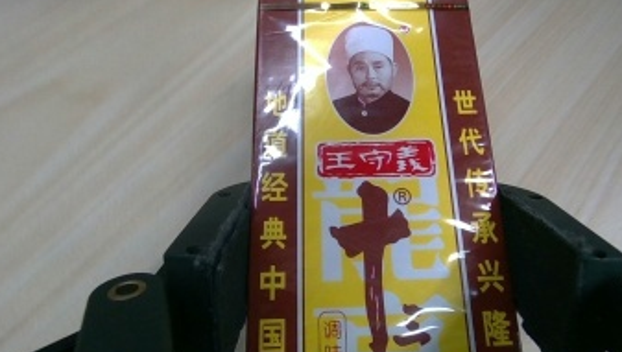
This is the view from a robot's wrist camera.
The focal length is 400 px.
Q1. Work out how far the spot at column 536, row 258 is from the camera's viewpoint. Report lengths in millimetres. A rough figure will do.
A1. 72 mm.

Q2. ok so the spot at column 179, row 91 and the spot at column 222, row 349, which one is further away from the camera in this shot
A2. The spot at column 179, row 91.

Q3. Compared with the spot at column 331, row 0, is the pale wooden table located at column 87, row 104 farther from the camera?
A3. Yes.

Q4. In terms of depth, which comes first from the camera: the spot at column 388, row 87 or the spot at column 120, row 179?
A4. The spot at column 388, row 87.

